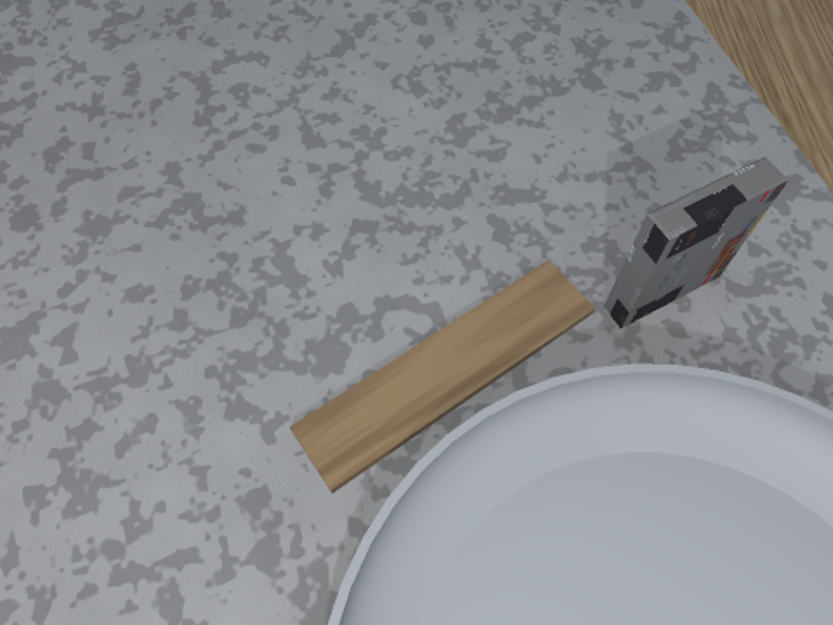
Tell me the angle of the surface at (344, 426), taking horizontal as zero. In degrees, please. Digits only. 0
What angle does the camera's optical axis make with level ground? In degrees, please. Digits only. 61
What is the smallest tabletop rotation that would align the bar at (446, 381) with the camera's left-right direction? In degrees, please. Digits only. 35
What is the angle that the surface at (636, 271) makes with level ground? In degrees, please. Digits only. 90
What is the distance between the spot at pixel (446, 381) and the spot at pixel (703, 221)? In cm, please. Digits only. 10.1
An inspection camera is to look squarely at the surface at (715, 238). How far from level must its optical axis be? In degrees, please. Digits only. 0
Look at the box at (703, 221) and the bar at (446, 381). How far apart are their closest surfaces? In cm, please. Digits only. 0.5
